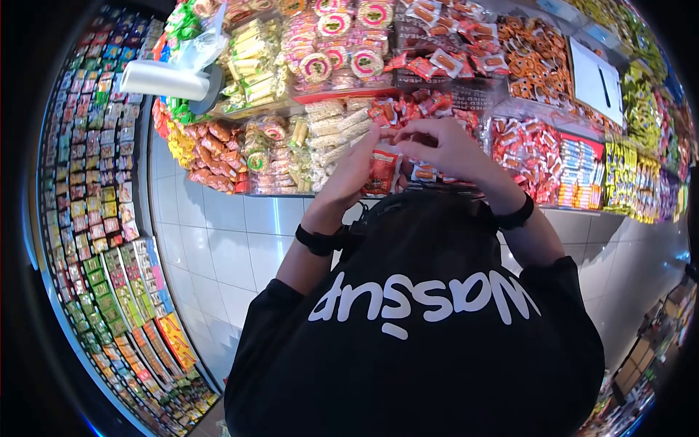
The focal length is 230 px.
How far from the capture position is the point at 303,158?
2.437 ft

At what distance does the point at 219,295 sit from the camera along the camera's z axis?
6.397ft

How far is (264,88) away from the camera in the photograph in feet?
1.594

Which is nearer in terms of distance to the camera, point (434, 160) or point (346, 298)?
point (346, 298)

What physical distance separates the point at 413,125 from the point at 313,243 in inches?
8.94

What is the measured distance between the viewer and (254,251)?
1823 mm

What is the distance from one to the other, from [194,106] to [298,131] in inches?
15.13

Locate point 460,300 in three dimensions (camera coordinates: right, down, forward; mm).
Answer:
(97, 84, 200)

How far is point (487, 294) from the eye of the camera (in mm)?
197

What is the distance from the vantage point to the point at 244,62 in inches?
17.04

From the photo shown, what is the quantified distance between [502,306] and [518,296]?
0.110 feet

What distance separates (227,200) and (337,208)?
186.1 cm

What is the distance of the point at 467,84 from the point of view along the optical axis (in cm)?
44.9

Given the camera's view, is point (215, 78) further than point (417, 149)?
Yes

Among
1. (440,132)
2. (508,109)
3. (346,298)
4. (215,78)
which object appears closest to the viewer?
(346,298)

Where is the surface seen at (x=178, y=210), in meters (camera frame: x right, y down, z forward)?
(-2.083, -0.073, 1.882)

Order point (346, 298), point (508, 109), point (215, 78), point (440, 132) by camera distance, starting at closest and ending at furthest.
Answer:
point (346, 298) < point (440, 132) < point (215, 78) < point (508, 109)

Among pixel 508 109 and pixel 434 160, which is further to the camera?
pixel 508 109

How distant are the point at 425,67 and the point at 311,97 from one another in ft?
1.045

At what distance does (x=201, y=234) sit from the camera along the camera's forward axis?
1.939 metres

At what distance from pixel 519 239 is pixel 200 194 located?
237.9 centimetres

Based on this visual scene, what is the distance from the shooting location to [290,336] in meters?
0.219

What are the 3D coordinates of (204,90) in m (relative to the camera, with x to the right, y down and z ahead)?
(-0.486, -0.384, 0.471)
